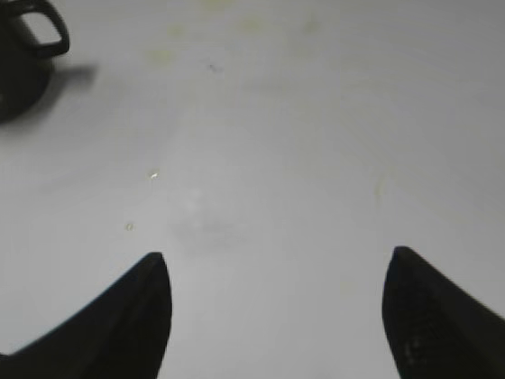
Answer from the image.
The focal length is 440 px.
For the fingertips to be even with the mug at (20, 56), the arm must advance 27.2 centimetres.
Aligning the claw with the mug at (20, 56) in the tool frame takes 20.0 centimetres left and 2.5 centimetres up.
